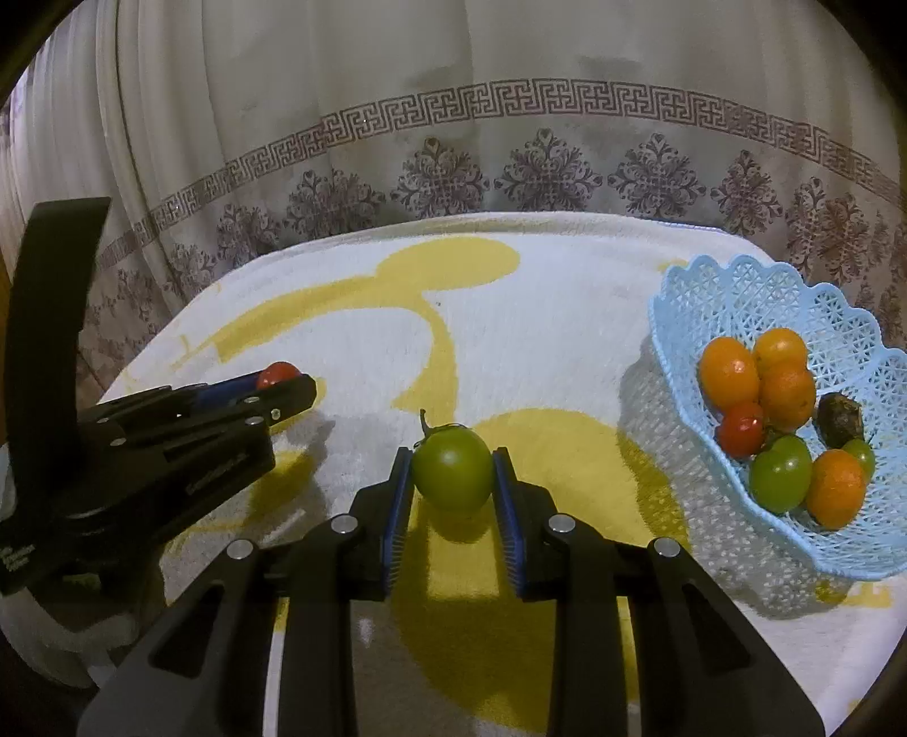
Suppose the image were accidentally flipped horizontally. Would the green fruit at column 452, row 464 then show up to the left or right of the red fruit at column 741, row 431?

right

To move the view from the green fruit at column 452, row 464 over to the red fruit at column 741, row 431, should the camera pan right or left?

right

Which image half, right or left, should the arm drop a lid in so it is on the other side from the part of the light blue lattice basket at column 703, row 300?

left

